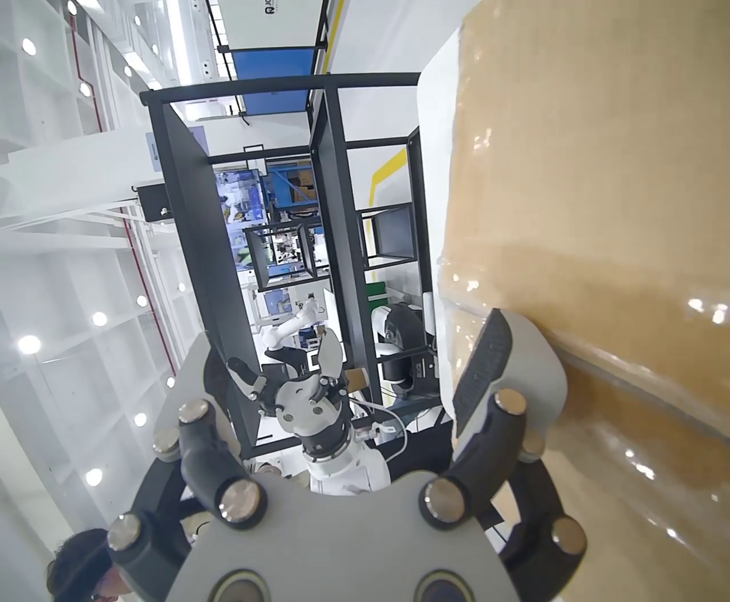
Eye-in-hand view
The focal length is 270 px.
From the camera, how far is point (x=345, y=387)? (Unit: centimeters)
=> 30.2
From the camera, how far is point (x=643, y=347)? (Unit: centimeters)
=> 6.2
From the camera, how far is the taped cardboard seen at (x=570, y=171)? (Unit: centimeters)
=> 7.2
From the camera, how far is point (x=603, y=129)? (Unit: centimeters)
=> 6.1
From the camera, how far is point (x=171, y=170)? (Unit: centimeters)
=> 49.0
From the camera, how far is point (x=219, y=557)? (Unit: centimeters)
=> 4.8
